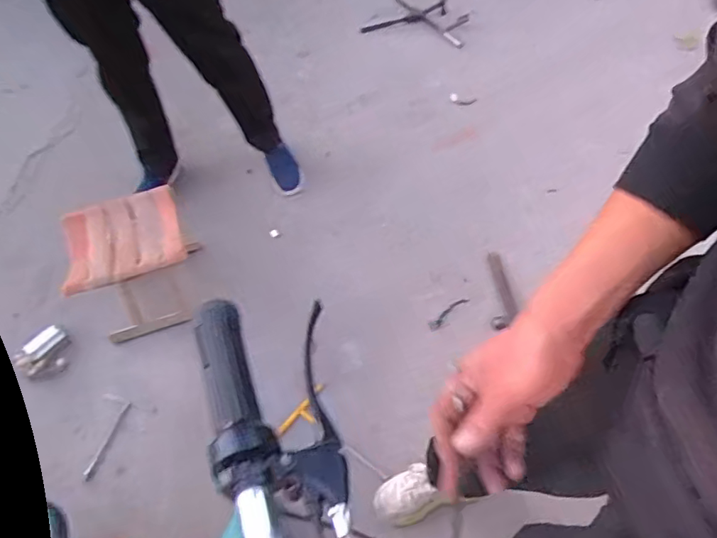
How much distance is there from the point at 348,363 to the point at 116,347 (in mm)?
595

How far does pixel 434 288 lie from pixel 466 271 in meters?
0.102

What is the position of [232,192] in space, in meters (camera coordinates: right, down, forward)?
(-0.367, -0.223, 1.544)

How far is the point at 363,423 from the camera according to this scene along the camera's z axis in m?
1.317

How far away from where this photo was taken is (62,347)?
1.323m

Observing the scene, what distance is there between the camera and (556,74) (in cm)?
194.4

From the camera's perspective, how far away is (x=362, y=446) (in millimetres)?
1288

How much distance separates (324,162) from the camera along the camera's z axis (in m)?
1.679

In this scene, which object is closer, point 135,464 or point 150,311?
point 135,464

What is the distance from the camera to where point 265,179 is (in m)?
1.590

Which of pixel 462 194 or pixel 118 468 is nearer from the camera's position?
pixel 118 468

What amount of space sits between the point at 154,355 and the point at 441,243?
879mm

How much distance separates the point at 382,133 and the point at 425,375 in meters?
0.801

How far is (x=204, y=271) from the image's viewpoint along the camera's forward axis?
1.515m

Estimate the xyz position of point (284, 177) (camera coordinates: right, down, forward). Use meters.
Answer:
(-0.227, -0.279, 1.622)

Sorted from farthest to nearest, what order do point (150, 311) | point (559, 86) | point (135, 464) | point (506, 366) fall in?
1. point (559, 86)
2. point (150, 311)
3. point (135, 464)
4. point (506, 366)

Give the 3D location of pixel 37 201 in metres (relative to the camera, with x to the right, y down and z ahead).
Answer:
(-0.909, -0.190, 1.501)

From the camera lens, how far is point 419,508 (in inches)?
44.66

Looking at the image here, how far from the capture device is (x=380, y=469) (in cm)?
123.5

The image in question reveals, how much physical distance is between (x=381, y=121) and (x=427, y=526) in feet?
3.926

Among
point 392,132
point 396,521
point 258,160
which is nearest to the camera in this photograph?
point 396,521

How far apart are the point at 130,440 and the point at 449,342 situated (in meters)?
0.817

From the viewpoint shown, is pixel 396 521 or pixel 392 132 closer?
pixel 396 521
